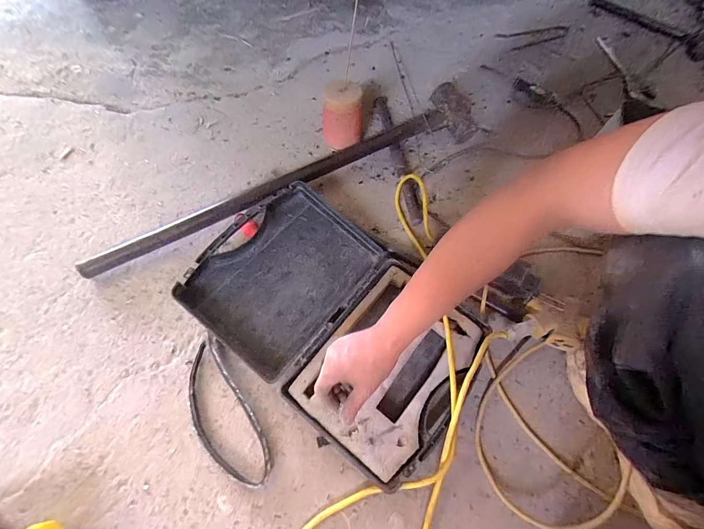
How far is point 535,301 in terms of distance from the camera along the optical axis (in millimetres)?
562

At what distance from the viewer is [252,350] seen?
0.532 metres

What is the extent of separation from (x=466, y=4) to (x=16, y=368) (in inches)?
54.91

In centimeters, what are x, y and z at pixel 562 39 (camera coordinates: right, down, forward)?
(60.5, -64.6, 94.8)

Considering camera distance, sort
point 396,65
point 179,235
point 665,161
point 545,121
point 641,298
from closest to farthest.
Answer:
point 665,161 → point 641,298 → point 179,235 → point 545,121 → point 396,65

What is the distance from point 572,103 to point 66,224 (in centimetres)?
117.7

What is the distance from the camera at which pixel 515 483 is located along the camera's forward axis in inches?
19.17

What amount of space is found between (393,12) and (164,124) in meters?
0.727

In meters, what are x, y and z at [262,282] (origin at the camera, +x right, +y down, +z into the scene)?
(-0.155, 0.030, 0.571)

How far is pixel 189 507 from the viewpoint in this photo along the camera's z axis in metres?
0.454

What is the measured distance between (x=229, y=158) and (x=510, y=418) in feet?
2.474

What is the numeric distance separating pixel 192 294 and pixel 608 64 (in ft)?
3.926

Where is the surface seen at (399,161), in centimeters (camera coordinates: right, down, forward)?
(10.9, -23.5, 75.2)

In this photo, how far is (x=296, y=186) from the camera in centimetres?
61.5

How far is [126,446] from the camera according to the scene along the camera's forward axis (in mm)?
484

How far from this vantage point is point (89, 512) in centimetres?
44.7

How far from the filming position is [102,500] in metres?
0.454

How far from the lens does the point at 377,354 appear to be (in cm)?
39.9

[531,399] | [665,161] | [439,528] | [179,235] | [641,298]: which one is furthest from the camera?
[179,235]

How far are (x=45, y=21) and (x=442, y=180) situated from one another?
1.195m

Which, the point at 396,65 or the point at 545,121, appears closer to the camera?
the point at 545,121

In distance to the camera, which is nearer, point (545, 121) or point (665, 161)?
point (665, 161)

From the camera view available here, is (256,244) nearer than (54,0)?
Yes
